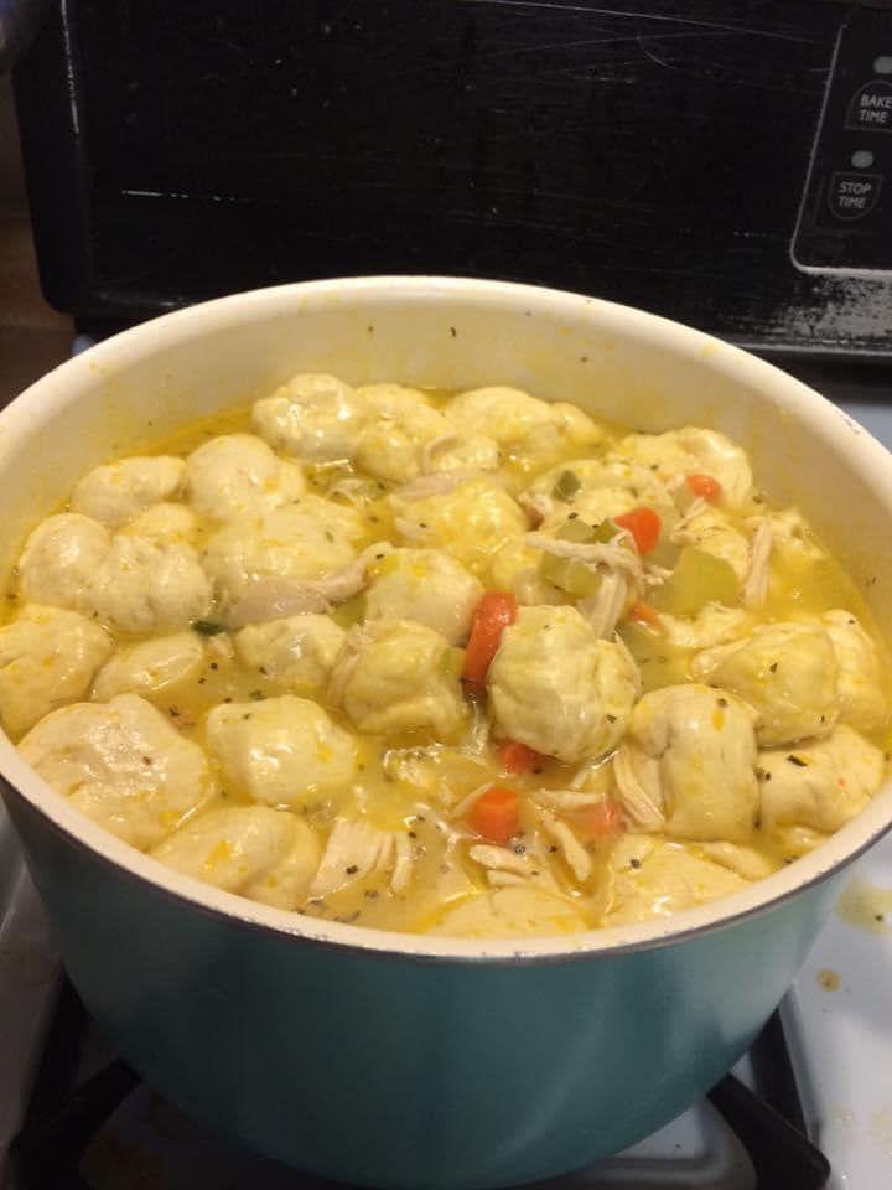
Give your best guess for how wide the diced celery at column 696, row 583 is. (Unit: cm)
1.7 centimeters.
Depth to the diced celery at column 696, row 583, please. (Unit: cm)
51.1 centimeters.
Work out how far the sliced carrot at column 486, row 637 is from the camera's viewpoint. (Unit: cm)
48.0 centimeters.
